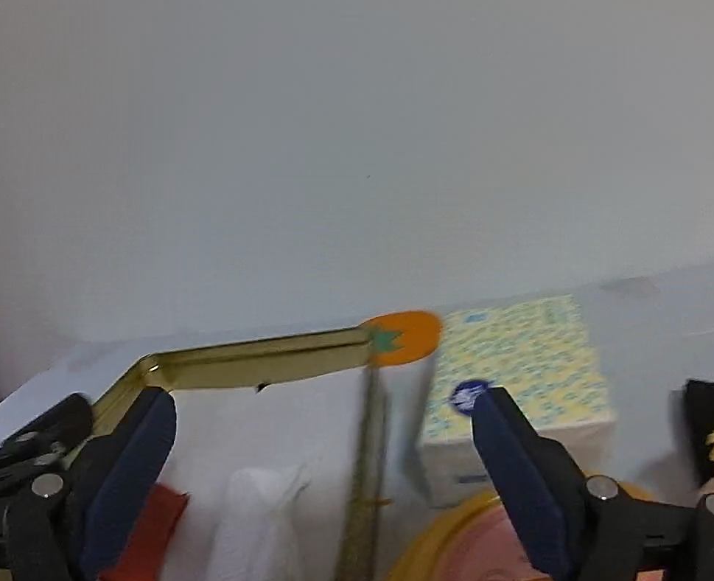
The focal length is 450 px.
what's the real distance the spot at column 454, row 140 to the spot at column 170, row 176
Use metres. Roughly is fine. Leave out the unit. 0.27
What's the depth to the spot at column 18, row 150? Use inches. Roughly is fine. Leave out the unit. 17
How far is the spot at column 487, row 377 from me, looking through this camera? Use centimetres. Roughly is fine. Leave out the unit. 22
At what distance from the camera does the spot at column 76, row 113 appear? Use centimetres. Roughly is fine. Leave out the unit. 41
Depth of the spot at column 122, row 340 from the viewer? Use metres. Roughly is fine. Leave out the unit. 0.52
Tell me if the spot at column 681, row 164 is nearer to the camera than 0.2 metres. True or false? False
